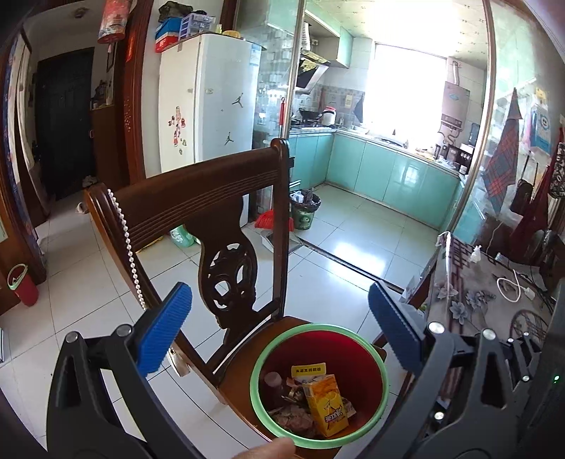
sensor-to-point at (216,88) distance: 1.05 meters
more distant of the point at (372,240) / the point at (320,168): the point at (320,168)
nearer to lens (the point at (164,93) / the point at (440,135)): the point at (164,93)
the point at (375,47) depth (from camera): 2.15 meters
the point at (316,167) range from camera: 2.55 meters
